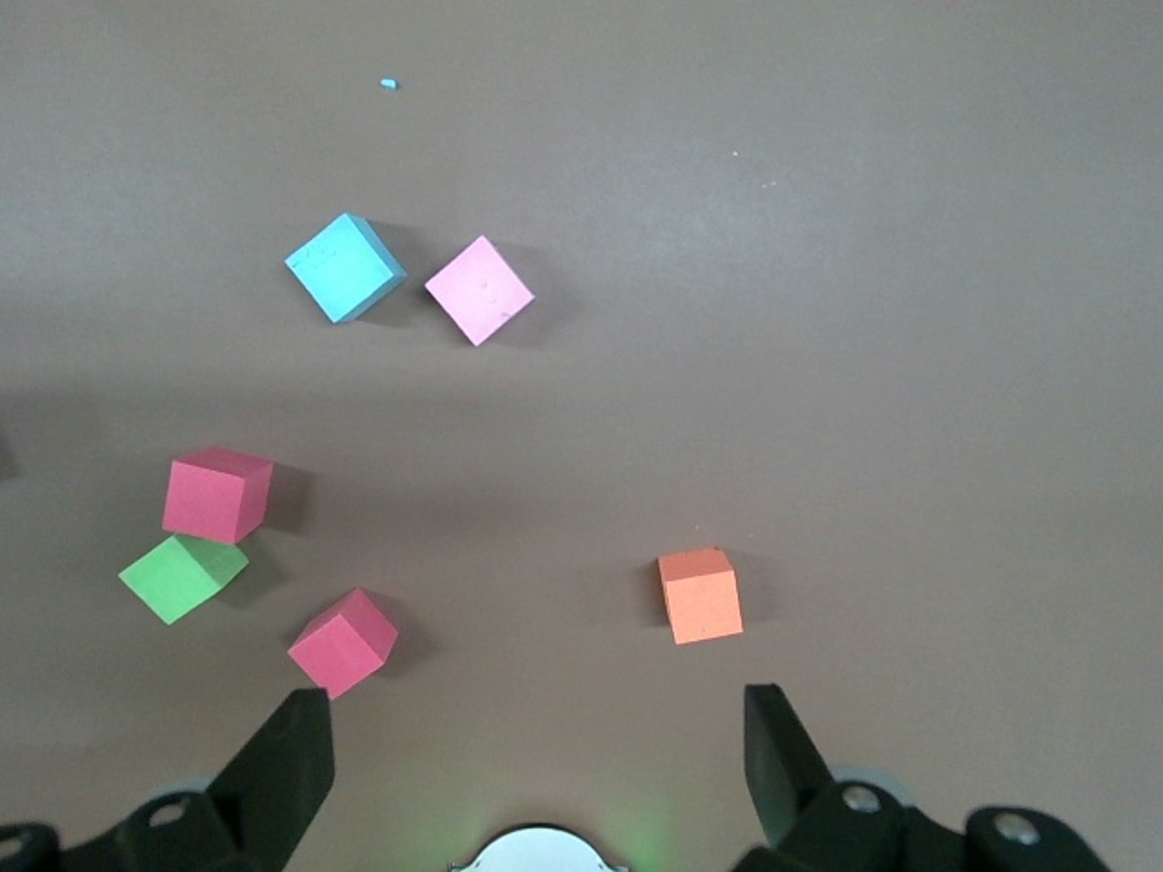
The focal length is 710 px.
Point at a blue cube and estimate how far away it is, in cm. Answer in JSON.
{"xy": [346, 267], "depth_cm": 53.5}
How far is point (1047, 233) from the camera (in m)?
0.599
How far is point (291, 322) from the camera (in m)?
0.600
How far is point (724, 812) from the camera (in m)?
0.714
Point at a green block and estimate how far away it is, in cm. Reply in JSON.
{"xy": [184, 571], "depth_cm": 57.6}
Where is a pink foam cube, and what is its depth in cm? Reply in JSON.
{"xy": [349, 640], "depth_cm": 59.8}
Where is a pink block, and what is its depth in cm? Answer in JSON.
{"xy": [478, 289], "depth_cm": 54.4}
